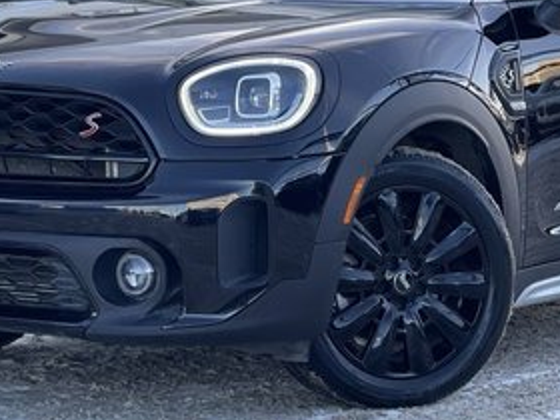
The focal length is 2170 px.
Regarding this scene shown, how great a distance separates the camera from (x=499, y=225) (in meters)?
5.80

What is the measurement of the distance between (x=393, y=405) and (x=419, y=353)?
6.2 inches

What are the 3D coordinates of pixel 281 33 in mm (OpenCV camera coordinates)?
(3, -459, 5632)

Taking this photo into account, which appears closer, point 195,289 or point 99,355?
point 195,289

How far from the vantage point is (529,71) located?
6.10 m

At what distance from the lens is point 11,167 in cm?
541

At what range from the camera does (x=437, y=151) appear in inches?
233

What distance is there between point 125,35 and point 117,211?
632 millimetres

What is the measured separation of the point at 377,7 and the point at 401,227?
72cm

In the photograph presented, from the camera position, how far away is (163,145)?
528 cm

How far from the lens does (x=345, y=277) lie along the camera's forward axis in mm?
5532

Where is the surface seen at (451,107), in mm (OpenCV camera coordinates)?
(453, -273, 5745)

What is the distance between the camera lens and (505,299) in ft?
19.2

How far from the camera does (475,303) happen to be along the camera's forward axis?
5.83m

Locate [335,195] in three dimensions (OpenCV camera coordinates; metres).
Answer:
(0.14, -0.04, 5.38)

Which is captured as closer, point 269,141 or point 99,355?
point 269,141

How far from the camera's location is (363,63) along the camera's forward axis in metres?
5.55

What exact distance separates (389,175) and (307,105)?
1.06ft

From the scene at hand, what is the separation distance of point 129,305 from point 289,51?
0.76 metres

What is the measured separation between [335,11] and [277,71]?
0.58m

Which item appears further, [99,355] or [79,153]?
[99,355]
